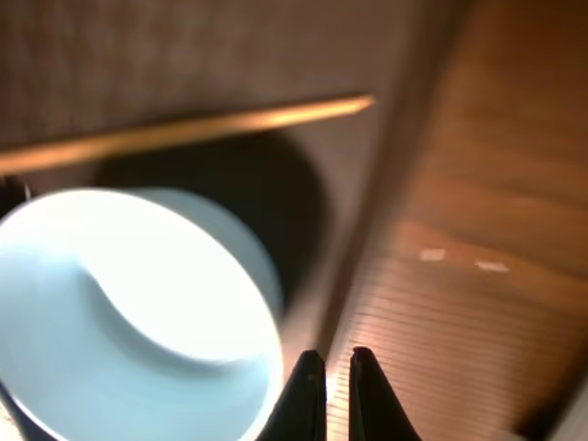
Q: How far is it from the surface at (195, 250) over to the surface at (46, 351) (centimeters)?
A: The distance is about 7.7 cm.
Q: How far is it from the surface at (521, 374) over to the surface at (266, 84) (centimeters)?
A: The distance is about 17.5 cm.
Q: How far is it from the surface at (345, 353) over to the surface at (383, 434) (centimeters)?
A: The distance is about 15.1 cm.
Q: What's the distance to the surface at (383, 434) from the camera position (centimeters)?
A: It's roughly 6.5 cm from the lens.
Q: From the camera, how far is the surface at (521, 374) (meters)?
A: Approximately 0.196 m.
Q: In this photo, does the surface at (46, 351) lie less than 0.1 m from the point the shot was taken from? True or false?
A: False.
